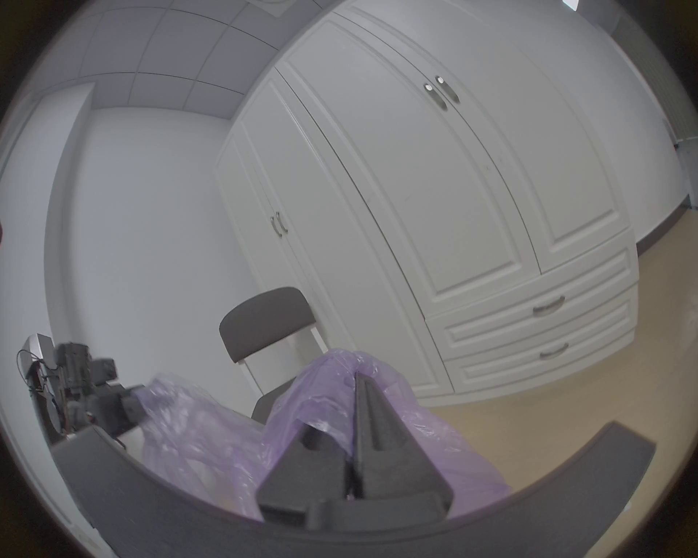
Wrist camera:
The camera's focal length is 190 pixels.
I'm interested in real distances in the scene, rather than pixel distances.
From pixel [228, 377] to pixel [477, 280] it is 128 cm.
Seen from the camera, of pixel [477, 280] and pixel [228, 377] the further one is pixel [228, 377].
Of pixel [250, 346] and pixel [299, 240], the more remote from the camera is pixel [299, 240].
Of pixel [332, 161] and pixel [228, 171], the more remote from the camera is pixel [228, 171].
Straight-line distance, pixel [332, 161] to pixel [228, 171]: 77 cm.
From the viewpoint of this photo, pixel [485, 351] is 54 cm away.
Pixel [299, 240] and pixel [485, 351] sit about 84 cm from each other.
